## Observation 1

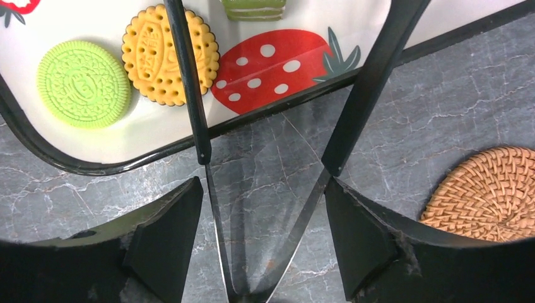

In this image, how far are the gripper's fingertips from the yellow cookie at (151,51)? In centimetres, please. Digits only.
8.9
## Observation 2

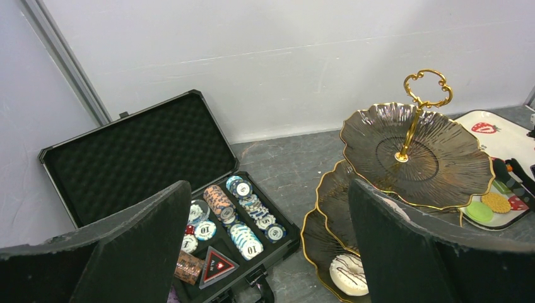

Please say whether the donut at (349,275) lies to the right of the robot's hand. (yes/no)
yes
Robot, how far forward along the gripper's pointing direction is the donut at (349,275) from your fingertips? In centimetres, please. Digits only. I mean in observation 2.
3.9
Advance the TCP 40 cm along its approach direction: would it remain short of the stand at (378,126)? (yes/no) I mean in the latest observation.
no
